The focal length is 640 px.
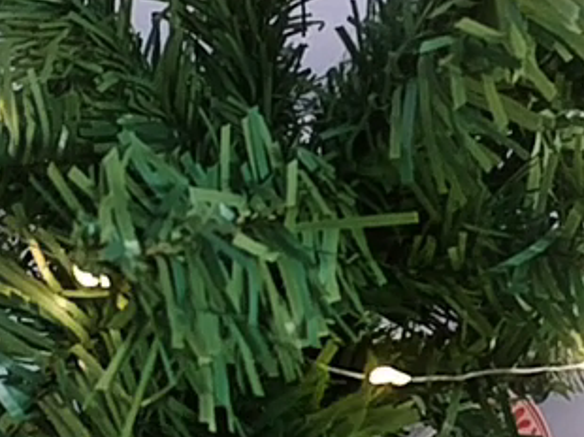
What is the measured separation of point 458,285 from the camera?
0.117 m

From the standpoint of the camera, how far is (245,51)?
139 mm

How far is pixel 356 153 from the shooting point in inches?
4.89

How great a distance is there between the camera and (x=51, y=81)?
4.54 inches

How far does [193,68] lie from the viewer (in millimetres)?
136

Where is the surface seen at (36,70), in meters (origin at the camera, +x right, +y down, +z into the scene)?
(-0.049, -0.029, 0.114)

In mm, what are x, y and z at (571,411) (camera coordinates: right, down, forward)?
(343, 234, 702)

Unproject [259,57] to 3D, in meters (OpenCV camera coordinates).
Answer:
(-0.008, -0.036, 0.140)

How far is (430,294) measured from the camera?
0.120m

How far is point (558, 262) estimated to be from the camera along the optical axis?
0.108 meters

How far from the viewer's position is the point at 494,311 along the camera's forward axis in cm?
11.6

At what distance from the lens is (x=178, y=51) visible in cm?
13.3
